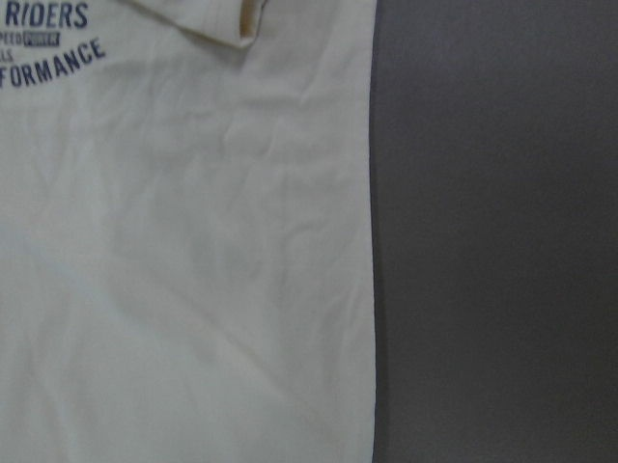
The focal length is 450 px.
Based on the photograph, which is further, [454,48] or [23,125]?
[23,125]

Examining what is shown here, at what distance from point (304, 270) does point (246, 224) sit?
35 mm

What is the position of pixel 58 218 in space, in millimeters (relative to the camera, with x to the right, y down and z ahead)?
(-123, -6, 218)

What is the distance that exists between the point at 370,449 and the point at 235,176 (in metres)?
0.142

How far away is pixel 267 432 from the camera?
21.0cm

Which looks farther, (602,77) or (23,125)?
(23,125)

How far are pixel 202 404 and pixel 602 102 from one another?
22.5cm

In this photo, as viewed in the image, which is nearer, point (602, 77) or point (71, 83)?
point (602, 77)

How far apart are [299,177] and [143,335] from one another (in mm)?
106

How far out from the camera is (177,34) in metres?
0.209

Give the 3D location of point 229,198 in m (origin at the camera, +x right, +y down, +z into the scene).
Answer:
(-0.038, -0.015, 0.209)

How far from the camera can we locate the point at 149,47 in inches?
8.31

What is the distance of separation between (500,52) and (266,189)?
0.394ft

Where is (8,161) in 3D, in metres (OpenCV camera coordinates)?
(-0.150, -0.034, 0.221)

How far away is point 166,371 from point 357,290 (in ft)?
0.325

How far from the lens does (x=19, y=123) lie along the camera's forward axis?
8.64 inches

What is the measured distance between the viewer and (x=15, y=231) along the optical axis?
220 millimetres

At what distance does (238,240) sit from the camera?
20.9 centimetres

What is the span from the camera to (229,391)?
0.690ft

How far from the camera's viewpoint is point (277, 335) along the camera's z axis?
0.682ft

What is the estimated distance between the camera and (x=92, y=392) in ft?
0.706
